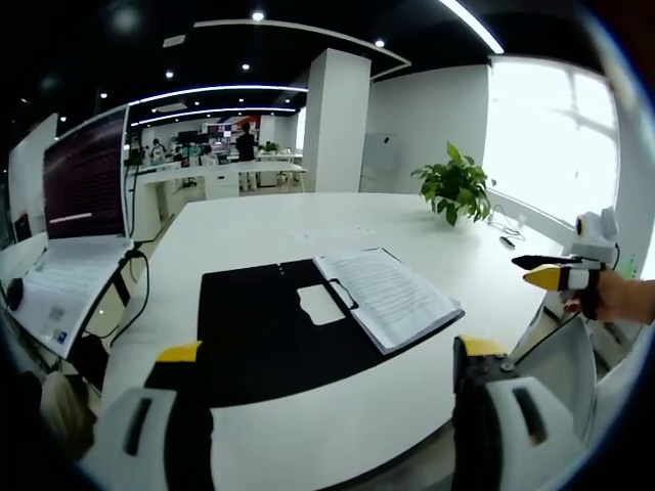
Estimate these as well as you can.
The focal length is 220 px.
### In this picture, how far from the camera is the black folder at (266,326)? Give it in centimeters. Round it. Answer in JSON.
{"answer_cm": 33}

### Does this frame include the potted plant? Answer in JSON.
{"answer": true}

